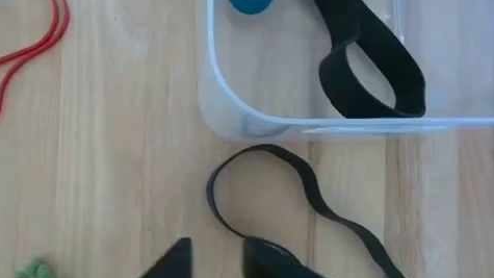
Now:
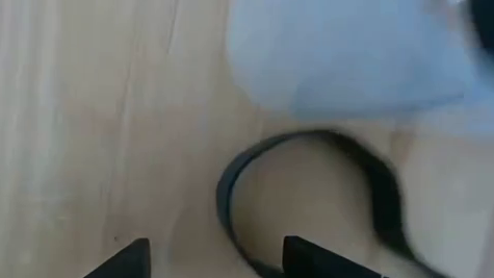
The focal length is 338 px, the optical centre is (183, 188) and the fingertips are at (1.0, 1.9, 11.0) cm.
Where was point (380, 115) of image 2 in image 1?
[299, 132]
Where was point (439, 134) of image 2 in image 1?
[337, 140]
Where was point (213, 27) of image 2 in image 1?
[190, 95]
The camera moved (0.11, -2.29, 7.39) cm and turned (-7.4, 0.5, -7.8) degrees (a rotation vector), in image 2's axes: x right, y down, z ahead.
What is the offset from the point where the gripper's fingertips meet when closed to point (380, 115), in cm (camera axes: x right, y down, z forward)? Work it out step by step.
Match in image 1: (299, 132)
Lens distortion: small
With the camera's turn undone = (299, 132) rotated by (7.4, -0.5, 7.8) degrees = (309, 103)
Parallax in x = 309 - 380 = -71 px
Pixels from centre = 309 - 183 = 126 px
Depth = (focal length * move right - pixels from centre * move ahead) / parallax = (338 * 0.11 - 126 * 7.39) / (-71) = (37.18 - 931.14) / (-71) = -893.96 / (-71) = 12.6 cm
Right of the camera = (x - centre x) * depth / focal length = (380 - 183) * 12.6 / 338 = 7.3 cm
Down from the camera = (y - centre y) * depth / focal length = (115 - 188) * 12.6 / 338 = -2.7 cm
From the fingertips = (right, down, depth) - fingertips = (7.3, -2.7, 12.6) - (1.0, 1.9, 11.0) = (6.3, -4.6, 1.6) cm
Would the fingertips close on that exact spot? no
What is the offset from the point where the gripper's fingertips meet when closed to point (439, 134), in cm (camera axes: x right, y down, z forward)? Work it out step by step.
Match in image 1: (337, 140)
Lens distortion: small
With the camera's turn undone = (337, 140) rotated by (7.4, -0.5, 7.8) degrees = (345, 117)
Parallax in x = 345 - 439 = -94 px
Pixels from centre = 345 - 183 = 162 px
Depth = (focal length * move right - pixels from centre * move ahead) / parallax = (338 * 0.11 - 162 * 7.39) / (-94) = (37.18 - 1197.18) / (-94) = -1160 / (-94) = 12.3 cm
Right of the camera = (x - centre x) * depth / focal length = (439 - 183) * 12.3 / 338 = 9.3 cm
Down from the camera = (y - centre y) * depth / focal length = (134 - 188) * 12.3 / 338 = -2.0 cm
From the fingertips = (right, down, depth) - fingertips = (9.3, -2.0, 12.3) - (1.0, 1.9, 11.0) = (8.3, -3.9, 1.3) cm
Would the fingertips close on that exact spot? no
